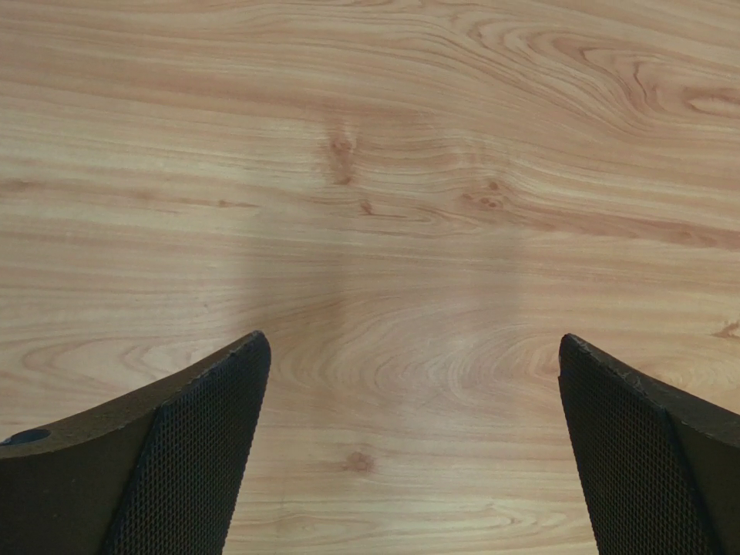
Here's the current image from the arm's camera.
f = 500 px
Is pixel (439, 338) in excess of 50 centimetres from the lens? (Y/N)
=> N
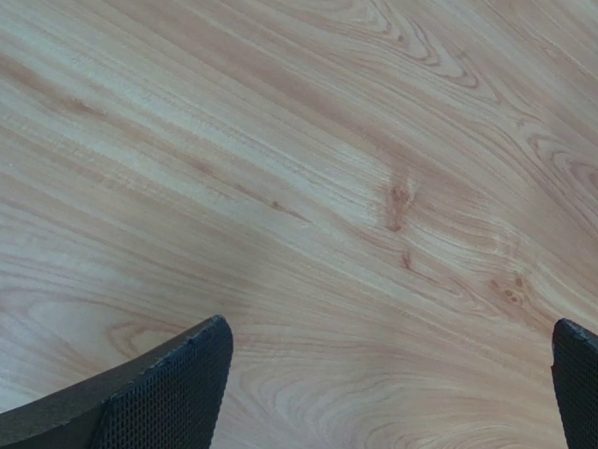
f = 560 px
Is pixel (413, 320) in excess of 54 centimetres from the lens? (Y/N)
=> N
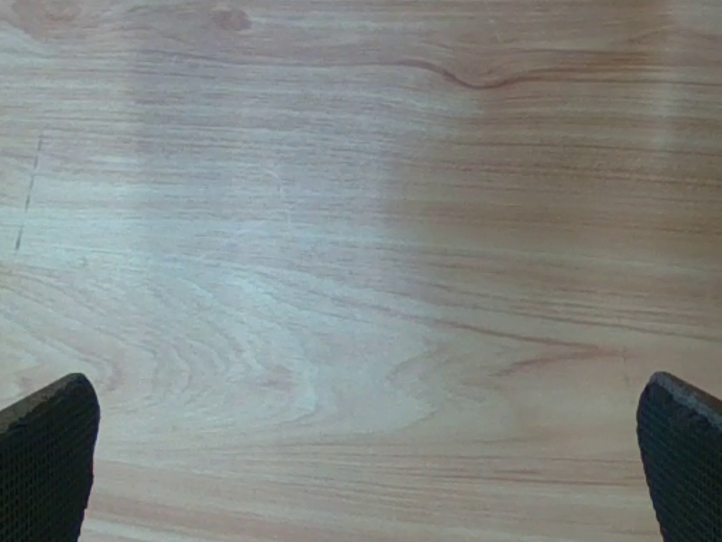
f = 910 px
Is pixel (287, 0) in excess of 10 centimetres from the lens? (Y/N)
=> Y
